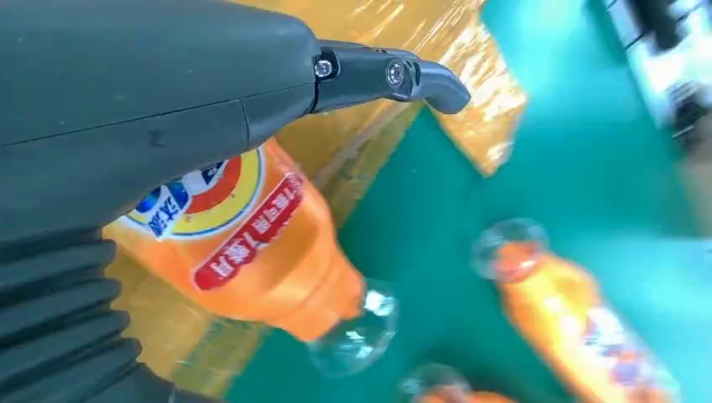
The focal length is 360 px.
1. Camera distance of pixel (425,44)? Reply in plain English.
Somewhere near 239 millimetres.
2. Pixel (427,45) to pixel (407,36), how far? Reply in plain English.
My estimate is 15 millimetres.
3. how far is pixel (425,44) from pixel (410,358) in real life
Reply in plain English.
My estimate is 211 millimetres.
